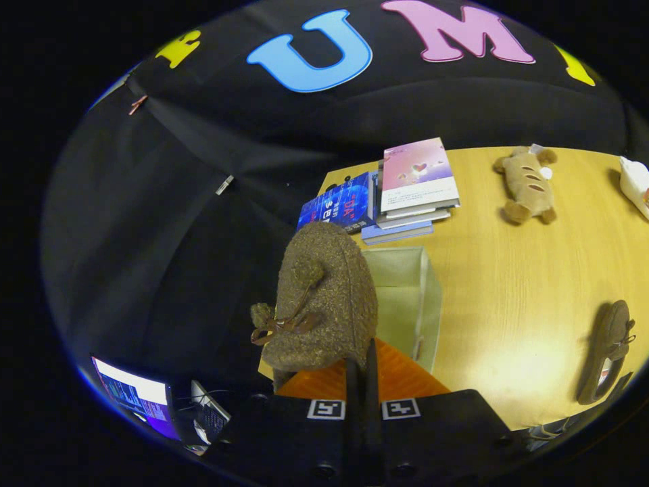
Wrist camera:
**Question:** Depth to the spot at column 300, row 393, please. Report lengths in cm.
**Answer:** 7.8cm

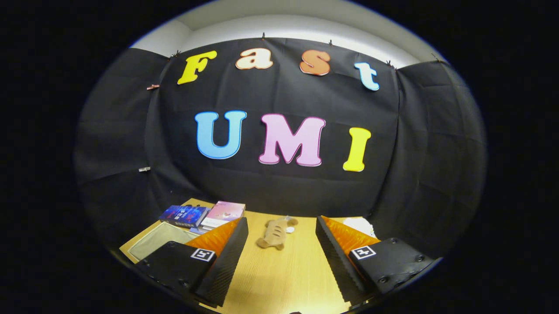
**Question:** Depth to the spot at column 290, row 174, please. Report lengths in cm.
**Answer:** 83.3cm

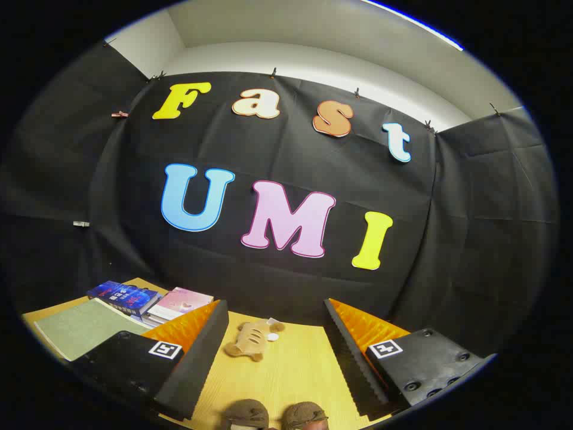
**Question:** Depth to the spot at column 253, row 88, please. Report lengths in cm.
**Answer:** 85.6cm

